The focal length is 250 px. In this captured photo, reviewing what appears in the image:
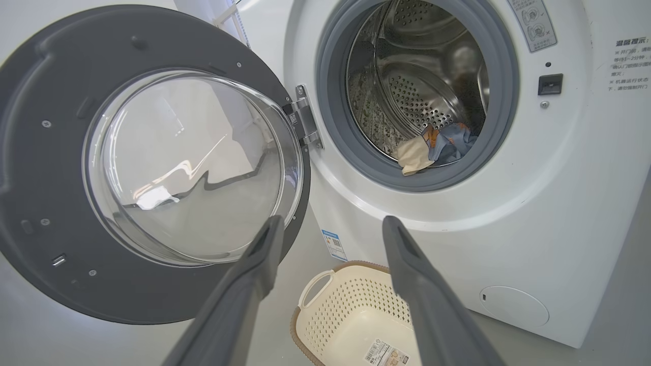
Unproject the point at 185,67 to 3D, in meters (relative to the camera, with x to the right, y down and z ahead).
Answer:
(-0.190, -0.157, 0.331)

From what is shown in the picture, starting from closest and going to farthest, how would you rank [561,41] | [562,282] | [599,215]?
[561,41] < [599,215] < [562,282]

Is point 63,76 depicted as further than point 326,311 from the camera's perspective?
No

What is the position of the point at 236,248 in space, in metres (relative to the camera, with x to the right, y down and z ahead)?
(-0.148, 0.110, 0.411)

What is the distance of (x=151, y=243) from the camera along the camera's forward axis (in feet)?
1.051

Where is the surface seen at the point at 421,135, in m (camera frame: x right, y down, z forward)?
(0.202, -0.096, 0.511)

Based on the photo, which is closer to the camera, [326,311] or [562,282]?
[562,282]

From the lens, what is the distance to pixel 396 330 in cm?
50.8

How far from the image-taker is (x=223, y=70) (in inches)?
14.71

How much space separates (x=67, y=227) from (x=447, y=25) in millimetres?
708

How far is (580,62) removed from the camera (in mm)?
223

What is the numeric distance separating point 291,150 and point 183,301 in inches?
11.89

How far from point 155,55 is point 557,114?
47.5 centimetres

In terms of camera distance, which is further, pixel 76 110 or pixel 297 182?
pixel 297 182

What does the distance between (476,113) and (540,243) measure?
0.360 meters

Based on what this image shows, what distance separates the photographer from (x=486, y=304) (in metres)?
0.444

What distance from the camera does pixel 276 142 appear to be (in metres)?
0.460

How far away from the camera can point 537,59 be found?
0.813ft

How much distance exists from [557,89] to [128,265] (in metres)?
0.525

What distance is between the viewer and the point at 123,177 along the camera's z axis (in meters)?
0.296

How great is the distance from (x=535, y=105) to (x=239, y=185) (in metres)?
0.418

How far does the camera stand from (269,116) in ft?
1.450

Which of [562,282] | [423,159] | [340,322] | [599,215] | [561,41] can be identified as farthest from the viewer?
[340,322]
